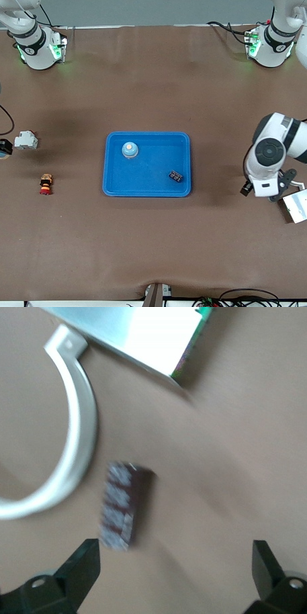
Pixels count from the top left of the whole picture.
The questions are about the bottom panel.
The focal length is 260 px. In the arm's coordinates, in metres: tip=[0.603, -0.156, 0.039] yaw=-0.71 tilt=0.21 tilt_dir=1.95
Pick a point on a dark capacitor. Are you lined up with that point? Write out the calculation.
Dark capacitor: at (123, 503)
Where the gripper would land: (189, 534)
Gap right in the picture ≈ -0.044 m
Gap up in the picture ≈ 0.028 m
Picture right, in the arm's axes = (cos(yaw), sin(yaw)) = (cos(-0.71), sin(-0.71)) = (0.758, -0.652)
Picture up, in the arm's axes = (-sin(yaw), cos(yaw)) = (0.652, 0.758)
Move = gap right × picture right + gap up × picture up = -0.044 × (0.758, -0.652) + 0.028 × (0.652, 0.758) = (-0.015, 0.050) m
Goal = tip + move = (0.603, -0.156) + (-0.015, 0.050) = (0.588, -0.106) m
Length of the move = √((-0.015)² + 0.050²) = 0.052 m
Lined up (within 0.02 m)? 0.052 ≥ 0.02, so no
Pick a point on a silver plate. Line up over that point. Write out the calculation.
Silver plate: at (130, 325)
Where the gripper would land: (189, 534)
Gap right in the picture ≈ -0.031 m
Gap up in the picture ≈ 0.151 m
Picture right, in the arm's axes = (cos(yaw), sin(yaw)) = (cos(-0.71), sin(-0.71)) = (0.758, -0.652)
Picture up, in the arm's axes = (-sin(yaw), cos(yaw)) = (0.652, 0.758)
Move = gap right × picture right + gap up × picture up = -0.031 × (0.758, -0.652) + 0.151 × (0.652, 0.758) = (0.075, 0.135) m
Goal = tip + move = (0.603, -0.156) + (0.075, 0.135) = (0.678, -0.021) m
Length of the move = √(0.075² + 0.135²) = 0.154 m
Lined up to begin with (within 0.02 m)? 0.154 ≥ 0.02, so no
